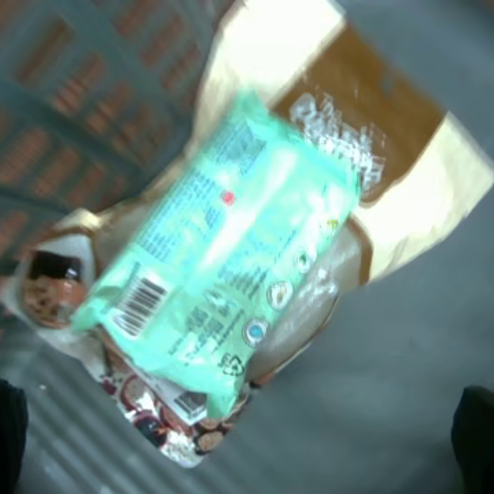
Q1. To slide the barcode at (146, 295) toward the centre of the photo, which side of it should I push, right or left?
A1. Left.

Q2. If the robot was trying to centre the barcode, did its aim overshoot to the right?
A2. Yes.

